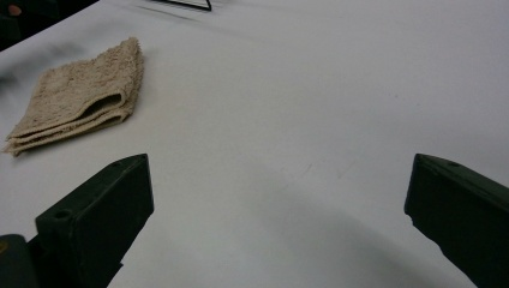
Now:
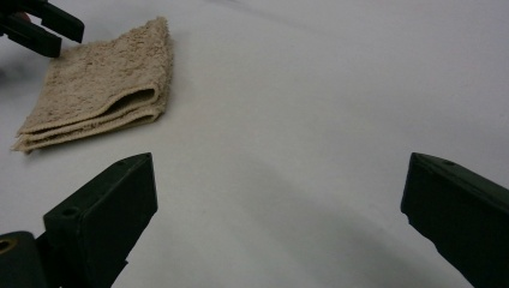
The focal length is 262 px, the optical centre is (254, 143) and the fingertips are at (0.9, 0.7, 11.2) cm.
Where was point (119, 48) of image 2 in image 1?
[97, 65]
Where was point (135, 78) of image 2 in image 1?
[106, 87]
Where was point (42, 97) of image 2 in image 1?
[30, 109]
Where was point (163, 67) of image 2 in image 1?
[130, 77]
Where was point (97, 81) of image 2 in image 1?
[77, 92]
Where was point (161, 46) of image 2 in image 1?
[130, 60]
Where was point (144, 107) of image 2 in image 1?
[113, 110]
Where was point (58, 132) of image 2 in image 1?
[41, 135]
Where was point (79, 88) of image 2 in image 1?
[61, 99]
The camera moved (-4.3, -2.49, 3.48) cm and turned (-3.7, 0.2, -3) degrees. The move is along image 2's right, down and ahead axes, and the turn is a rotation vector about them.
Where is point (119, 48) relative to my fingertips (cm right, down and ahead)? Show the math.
In image 1: (97, 65)
Lens distortion: small
Without the rotation = (97, 65) rotated by (3.7, -0.2, 3) degrees = (97, 38)
Parallax in x = 97 - 119 = -22 px
Pixels from centre = 97 - 254 = -157 px
Depth = (focal length * move right - pixels from centre * move ahead) / parallax = (262 * (-4.3) - (-157) * 3.48) / (-22) = (-1126.6 - (-546.36)) / (-22) = -580.24 / (-22) = 26.4 cm
Right of the camera ≈ -13.7 cm
Down from the camera ≈ -9.7 cm
From the fingertips = (right, down, depth) - fingertips = (-13.7, -9.7, 26.4) - (0.9, 0.7, 11.2) = (-14.6, -10.4, 15.2) cm
Between the fingers? no
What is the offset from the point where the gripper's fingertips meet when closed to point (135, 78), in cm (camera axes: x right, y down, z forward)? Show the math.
In image 1: (106, 87)
Lens distortion: small
Without the rotation = (106, 87) rotated by (3.7, -0.2, 3) degrees = (106, 61)
Parallax in x = 106 - 135 = -29 px
Pixels from centre = 106 - 254 = -148 px
Depth = (focal length * move right - pixels from centre * move ahead) / parallax = (262 * (-4.3) - (-148) * 3.48) / (-29) = (-1126.6 - (-515.04)) / (-29) = -611.56 / (-29) = 21.1 cm
Right of the camera = (x - centre x) * depth / focal length = (135 - 254) * 21.1 / 262 = -9.6 cm
Down from the camera = (y - centre y) * depth / focal length = (78 - 143) * 21.1 / 262 = -5.2 cm
From the fingertips = (right, down, depth) - fingertips = (-9.6, -5.2, 21.1) - (0.9, 0.7, 11.2) = (-10.5, -5.9, 9.9) cm
Between the fingers? no
